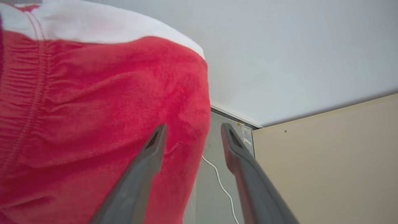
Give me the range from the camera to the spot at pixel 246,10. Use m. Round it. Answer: around 0.32 m
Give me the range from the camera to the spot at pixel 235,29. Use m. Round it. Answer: around 0.37 m
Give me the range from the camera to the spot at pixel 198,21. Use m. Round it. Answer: around 0.34 m
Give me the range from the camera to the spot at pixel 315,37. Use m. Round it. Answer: around 0.36 m
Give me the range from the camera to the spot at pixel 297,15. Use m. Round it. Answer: around 0.32 m
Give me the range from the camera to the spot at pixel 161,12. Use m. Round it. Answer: around 0.33 m
